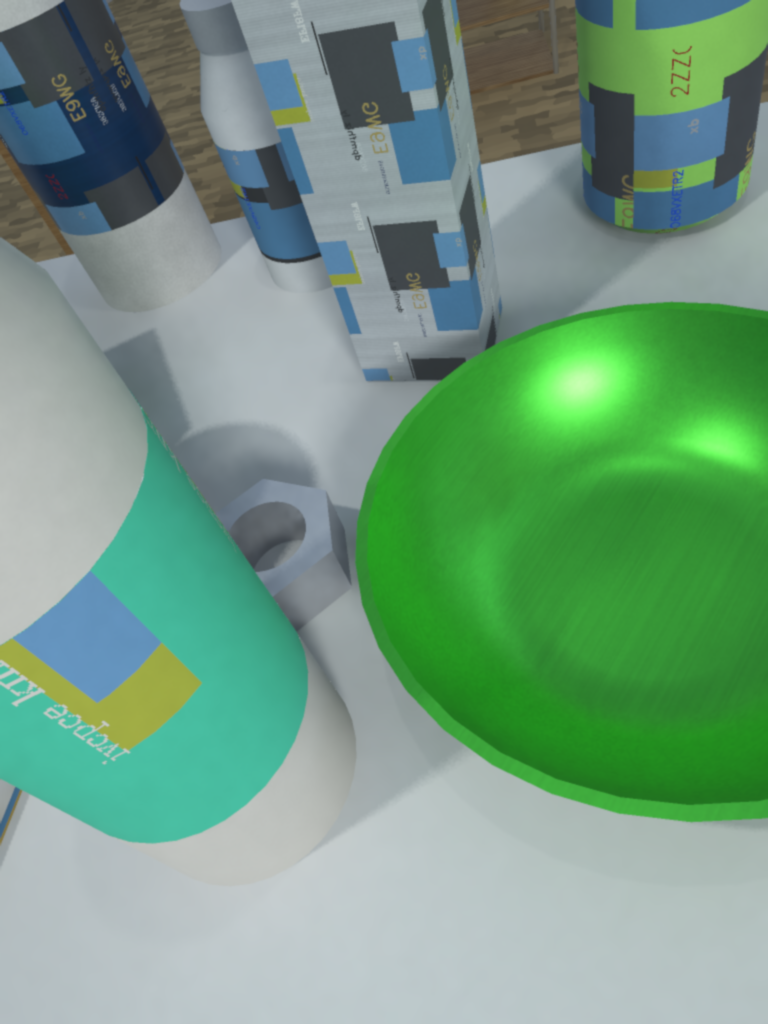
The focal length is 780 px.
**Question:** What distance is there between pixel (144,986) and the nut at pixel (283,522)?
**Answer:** 125 millimetres.

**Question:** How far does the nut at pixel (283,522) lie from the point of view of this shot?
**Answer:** 240 millimetres.

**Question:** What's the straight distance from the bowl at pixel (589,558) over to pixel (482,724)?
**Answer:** 66 millimetres.

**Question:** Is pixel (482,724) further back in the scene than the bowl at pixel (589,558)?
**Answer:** Nope.

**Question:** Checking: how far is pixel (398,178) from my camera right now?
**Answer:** 214 millimetres.

